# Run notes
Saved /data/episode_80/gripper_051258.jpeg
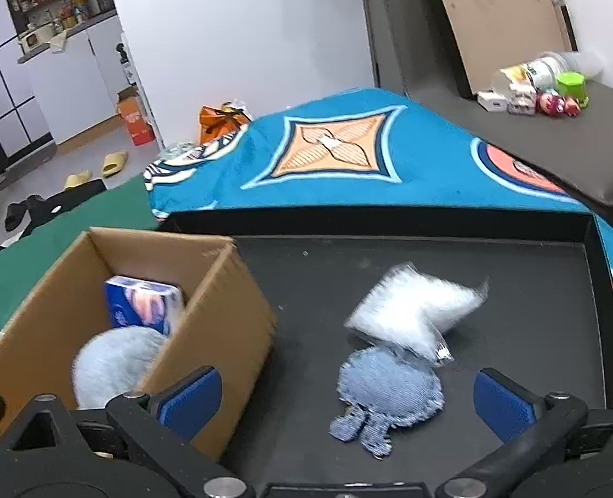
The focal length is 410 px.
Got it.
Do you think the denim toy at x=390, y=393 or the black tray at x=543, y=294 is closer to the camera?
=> The denim toy.
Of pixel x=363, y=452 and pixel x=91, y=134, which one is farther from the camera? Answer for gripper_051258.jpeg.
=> Pixel x=91, y=134.
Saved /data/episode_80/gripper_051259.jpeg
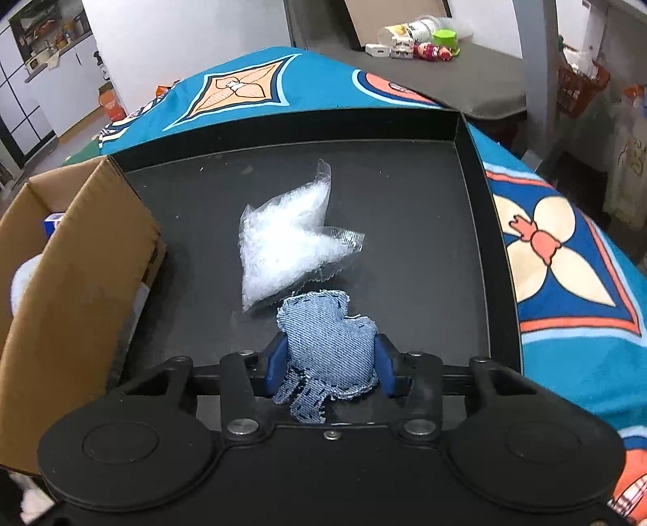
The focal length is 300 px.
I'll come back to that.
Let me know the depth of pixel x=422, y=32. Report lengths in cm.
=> 47.6 centimetres.
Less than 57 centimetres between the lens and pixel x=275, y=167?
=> Yes.
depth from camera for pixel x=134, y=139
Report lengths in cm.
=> 35.4 centimetres.
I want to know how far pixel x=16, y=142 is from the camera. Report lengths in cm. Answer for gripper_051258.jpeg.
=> 260.2 centimetres.
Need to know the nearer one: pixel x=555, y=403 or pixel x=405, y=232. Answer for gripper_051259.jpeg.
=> Pixel x=555, y=403.
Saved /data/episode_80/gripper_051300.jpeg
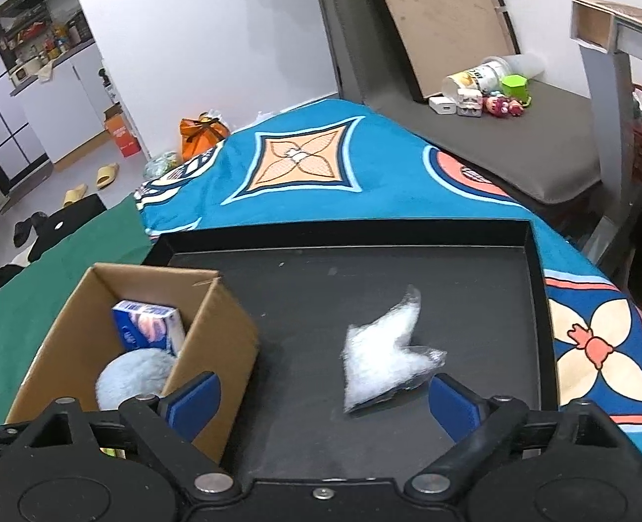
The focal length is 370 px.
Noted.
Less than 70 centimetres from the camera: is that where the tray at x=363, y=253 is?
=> Yes.
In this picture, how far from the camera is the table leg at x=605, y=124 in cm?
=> 29.7 centimetres.
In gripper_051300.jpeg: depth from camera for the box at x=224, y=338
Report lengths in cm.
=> 24.5 centimetres.
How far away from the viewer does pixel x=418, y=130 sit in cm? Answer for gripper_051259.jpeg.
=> 23.8 centimetres.
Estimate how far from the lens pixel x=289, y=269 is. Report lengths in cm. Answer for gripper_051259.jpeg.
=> 16.4 centimetres.
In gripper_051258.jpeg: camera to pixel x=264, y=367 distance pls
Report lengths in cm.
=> 28.3 centimetres.
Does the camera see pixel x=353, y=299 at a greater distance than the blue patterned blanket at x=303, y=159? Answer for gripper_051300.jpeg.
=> No.
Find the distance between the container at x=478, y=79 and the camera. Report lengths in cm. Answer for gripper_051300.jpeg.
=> 59.0 centimetres.
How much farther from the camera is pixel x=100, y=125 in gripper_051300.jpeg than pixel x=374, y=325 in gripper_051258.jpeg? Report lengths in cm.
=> 191.1 centimetres.
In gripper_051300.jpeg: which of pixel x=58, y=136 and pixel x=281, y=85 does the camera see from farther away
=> Pixel x=58, y=136.
